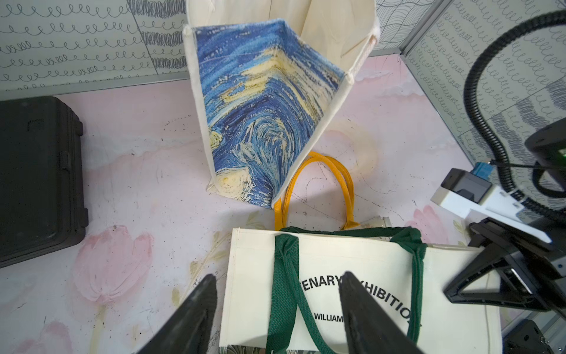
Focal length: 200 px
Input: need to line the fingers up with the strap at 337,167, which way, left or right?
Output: right
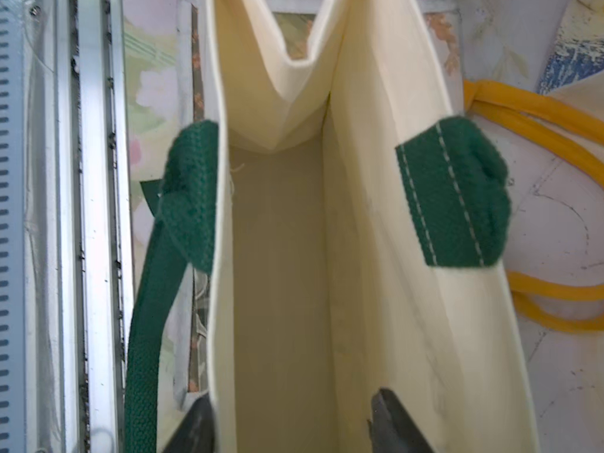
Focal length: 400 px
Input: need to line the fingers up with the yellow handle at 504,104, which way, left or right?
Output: right
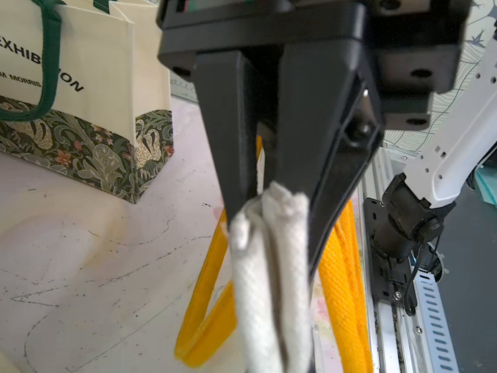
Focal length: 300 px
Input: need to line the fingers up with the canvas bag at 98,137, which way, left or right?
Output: left
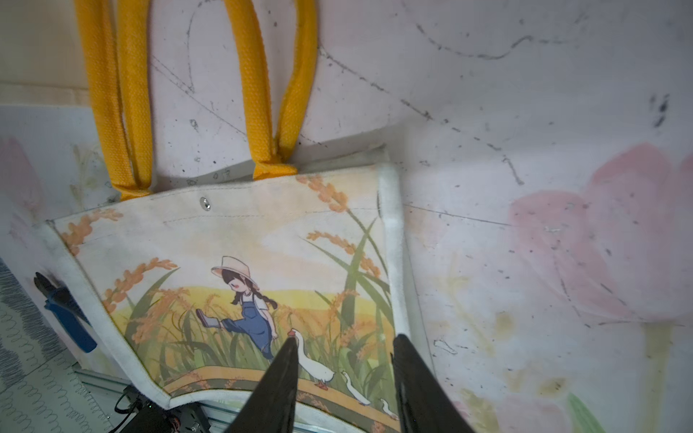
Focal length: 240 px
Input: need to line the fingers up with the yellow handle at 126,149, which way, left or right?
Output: left
